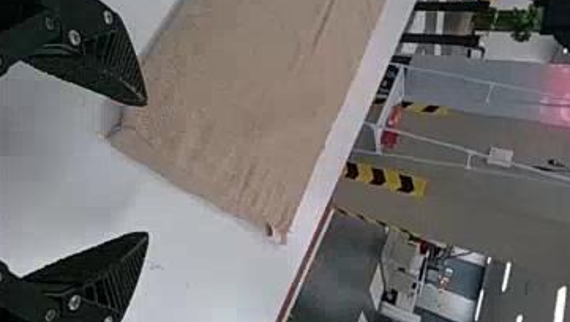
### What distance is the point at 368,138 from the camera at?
Maybe 249 cm.

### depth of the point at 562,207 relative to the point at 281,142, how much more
148 cm behind.

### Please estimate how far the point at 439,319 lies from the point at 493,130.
They're about 1200 cm apart.

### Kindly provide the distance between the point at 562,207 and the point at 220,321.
Roughly 220 cm.

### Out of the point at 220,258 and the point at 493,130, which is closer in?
The point at 220,258, it seems.

